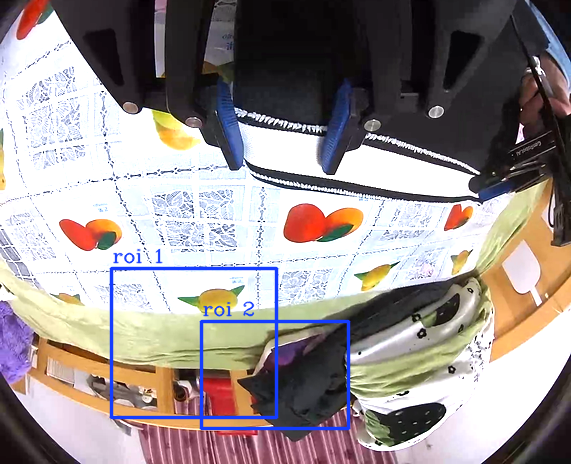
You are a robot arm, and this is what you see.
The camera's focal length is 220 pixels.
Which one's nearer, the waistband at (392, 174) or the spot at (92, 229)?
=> The waistband at (392, 174)
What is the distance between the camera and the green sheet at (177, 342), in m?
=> 0.408m
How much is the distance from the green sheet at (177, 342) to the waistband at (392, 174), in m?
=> 0.518m
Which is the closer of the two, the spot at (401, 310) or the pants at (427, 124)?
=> The pants at (427, 124)
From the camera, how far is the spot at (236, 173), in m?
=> 0.158m
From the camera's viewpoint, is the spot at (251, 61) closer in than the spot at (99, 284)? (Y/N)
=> Y
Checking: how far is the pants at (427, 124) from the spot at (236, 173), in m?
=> 0.135m
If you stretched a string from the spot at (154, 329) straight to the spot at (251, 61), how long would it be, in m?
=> 0.467m
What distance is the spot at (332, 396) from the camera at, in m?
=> 0.437m
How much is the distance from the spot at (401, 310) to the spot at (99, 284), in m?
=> 0.524m
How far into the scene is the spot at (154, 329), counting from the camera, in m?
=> 0.351m
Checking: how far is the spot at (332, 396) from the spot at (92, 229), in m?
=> 0.626m
